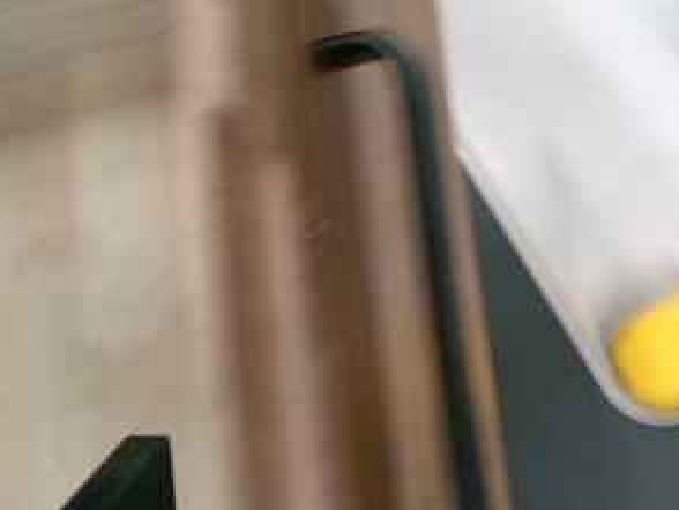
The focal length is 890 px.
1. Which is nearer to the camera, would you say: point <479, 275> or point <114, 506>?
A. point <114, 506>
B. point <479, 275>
A
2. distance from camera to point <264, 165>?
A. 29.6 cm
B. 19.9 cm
B
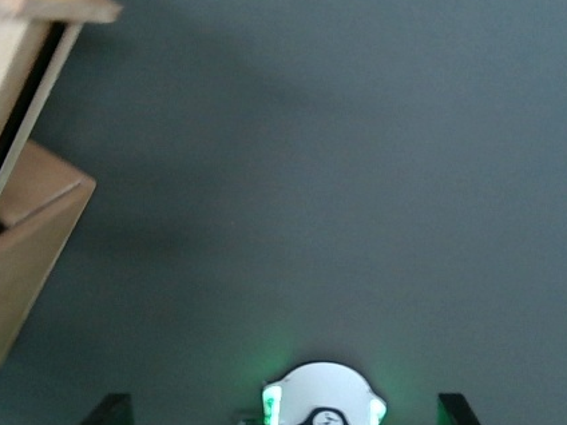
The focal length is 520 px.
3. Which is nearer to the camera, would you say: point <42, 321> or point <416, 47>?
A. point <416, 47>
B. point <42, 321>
A
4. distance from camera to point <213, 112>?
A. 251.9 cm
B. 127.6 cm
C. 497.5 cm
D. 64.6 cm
D
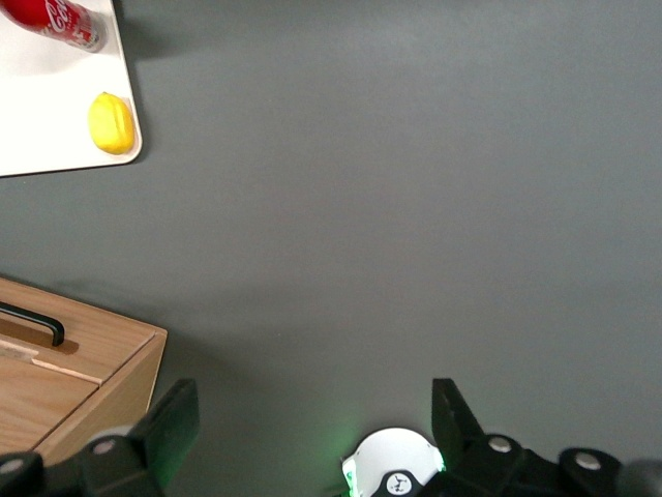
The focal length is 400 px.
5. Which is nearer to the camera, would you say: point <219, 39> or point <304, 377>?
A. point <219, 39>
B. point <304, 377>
A
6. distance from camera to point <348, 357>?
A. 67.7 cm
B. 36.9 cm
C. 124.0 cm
A
